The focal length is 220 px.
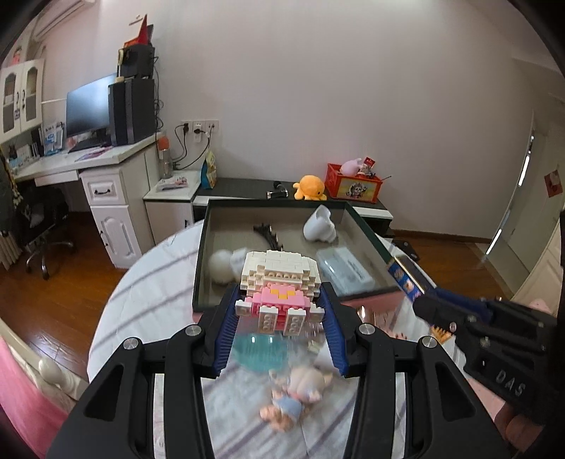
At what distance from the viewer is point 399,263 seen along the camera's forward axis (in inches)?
5.77

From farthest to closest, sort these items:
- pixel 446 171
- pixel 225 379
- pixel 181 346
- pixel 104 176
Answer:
pixel 446 171
pixel 104 176
pixel 225 379
pixel 181 346

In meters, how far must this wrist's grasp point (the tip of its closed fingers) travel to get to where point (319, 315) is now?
0.036

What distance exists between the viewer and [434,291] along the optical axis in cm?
12.9

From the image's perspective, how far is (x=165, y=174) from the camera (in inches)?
47.81

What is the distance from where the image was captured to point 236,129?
1220 millimetres

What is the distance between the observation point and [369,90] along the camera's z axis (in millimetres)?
1096

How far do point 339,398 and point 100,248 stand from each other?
1725 millimetres

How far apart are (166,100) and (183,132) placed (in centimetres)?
25.4

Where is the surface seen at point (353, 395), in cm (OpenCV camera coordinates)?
(8.5, 18.1, 18.0)

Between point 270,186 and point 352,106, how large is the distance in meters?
0.758

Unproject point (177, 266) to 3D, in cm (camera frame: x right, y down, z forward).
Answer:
(-15.6, 5.3, 31.3)

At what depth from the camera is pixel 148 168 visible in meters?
1.053

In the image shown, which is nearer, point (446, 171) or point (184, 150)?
point (184, 150)

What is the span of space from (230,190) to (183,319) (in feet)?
3.504

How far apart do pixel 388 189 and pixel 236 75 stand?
1340 millimetres

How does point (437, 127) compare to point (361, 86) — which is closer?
point (361, 86)

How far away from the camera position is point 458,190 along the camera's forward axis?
4.996ft

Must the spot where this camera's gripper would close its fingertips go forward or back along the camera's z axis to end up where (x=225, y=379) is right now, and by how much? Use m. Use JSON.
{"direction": "forward", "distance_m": 0.058}

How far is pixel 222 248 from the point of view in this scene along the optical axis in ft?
1.163

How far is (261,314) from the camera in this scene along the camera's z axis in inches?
3.82

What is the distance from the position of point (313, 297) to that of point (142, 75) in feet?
4.423

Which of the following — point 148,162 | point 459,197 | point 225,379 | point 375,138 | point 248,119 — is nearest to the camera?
point 225,379

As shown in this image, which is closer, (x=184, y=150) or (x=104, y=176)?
(x=104, y=176)

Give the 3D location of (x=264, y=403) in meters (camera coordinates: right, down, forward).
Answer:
(-0.013, 0.173, 0.171)

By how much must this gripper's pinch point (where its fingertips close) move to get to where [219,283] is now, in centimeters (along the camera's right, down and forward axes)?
(-7.8, 3.5, 15.3)

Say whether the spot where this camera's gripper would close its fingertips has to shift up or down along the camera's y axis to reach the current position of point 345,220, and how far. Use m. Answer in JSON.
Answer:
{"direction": "up", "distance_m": 0.060}
